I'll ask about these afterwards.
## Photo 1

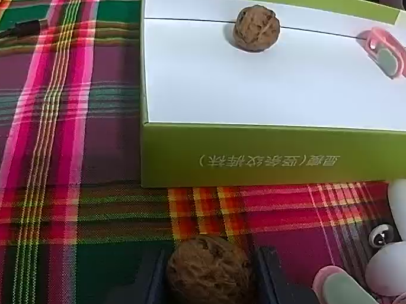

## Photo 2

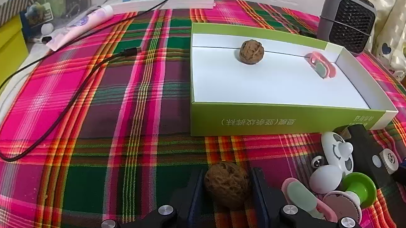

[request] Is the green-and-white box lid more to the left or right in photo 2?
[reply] right
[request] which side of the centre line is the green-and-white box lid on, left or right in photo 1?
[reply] right
